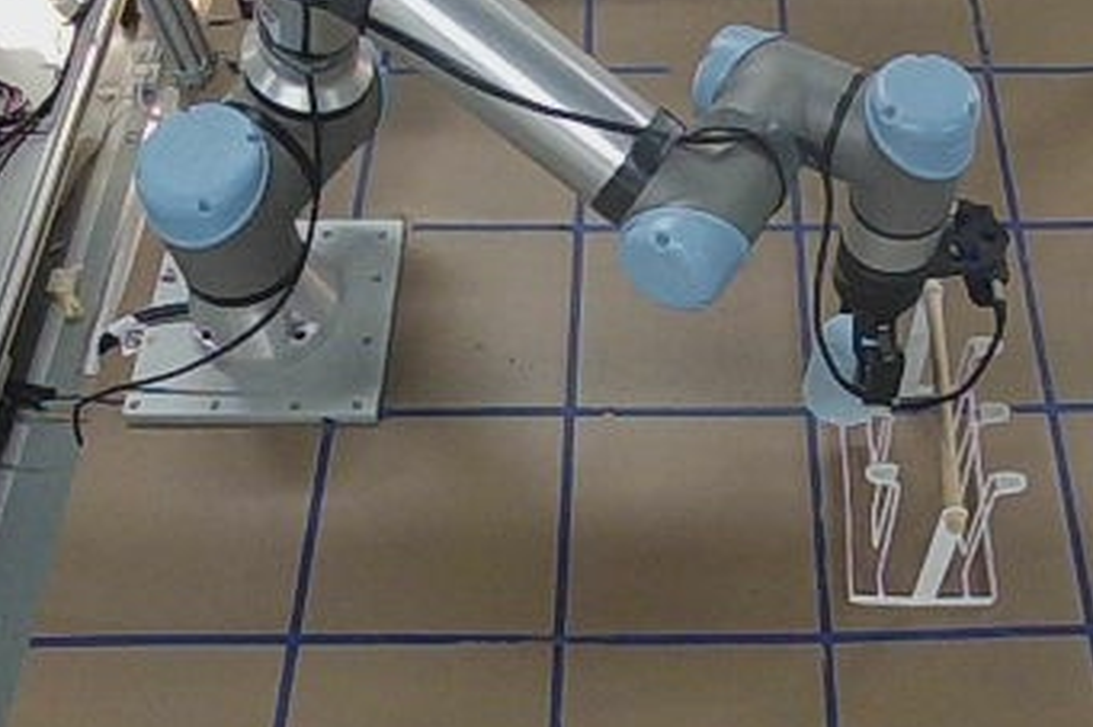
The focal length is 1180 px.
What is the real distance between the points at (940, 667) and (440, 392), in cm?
55.8
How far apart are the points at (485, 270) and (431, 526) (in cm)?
31.0
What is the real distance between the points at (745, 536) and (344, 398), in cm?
42.4
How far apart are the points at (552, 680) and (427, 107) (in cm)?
72.8
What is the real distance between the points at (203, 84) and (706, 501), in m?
0.805
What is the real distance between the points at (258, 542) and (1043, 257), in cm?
86.0
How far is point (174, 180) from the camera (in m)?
1.022
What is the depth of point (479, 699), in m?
1.035
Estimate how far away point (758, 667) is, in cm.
105.2
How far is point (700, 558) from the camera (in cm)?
110.7
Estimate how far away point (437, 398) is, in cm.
119.3
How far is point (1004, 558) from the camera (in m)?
1.100
